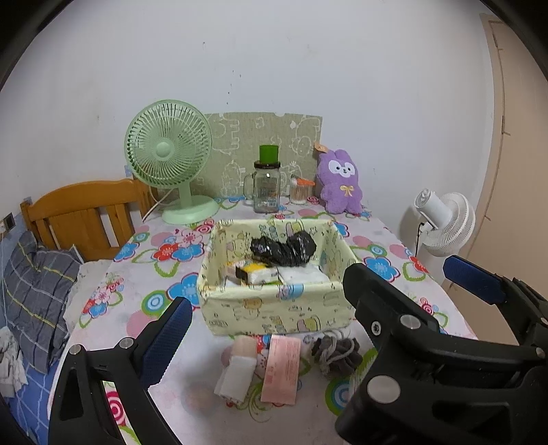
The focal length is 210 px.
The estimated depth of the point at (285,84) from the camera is 0.519 meters.
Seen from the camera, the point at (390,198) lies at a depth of 0.774 meters.
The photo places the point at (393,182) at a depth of 0.737 meters.
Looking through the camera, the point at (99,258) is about 0.698 meters away.
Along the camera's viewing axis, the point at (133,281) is 0.329 meters out.
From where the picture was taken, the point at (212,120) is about 0.556 meters away.
